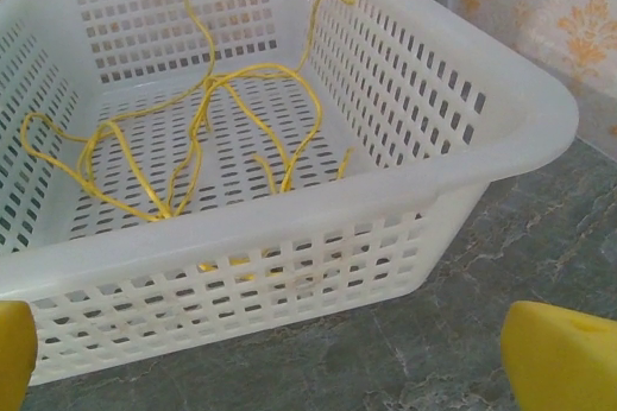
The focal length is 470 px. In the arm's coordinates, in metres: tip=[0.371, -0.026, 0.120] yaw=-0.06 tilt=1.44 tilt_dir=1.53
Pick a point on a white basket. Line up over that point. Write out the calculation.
White basket: at (446, 112)
Going straight down, the gripper lands: below the image
Error right in the image: about 0.073 m
Error up in the image: about 0.118 m
Image right, in the arm's axes = (cos(yaw), sin(yaw)) = (cos(-0.06), sin(-0.06)) = (0.998, -0.060)
Image up, in the arm's axes = (-sin(yaw), cos(yaw)) = (0.060, 0.998)
Move = error right * image right + error up * image up = 0.073 * (0.998, -0.060) + 0.118 * (0.060, 0.998) = (0.080, 0.113) m
Target = tip + move = (0.371, -0.026) + (0.080, 0.113) = (0.451, 0.087) m
Length of the move = sqrt(0.080^2 + 0.113^2) = 0.138 m
Lined up to begin with (within 0.02 m)? 0.138 >= 0.02, so no
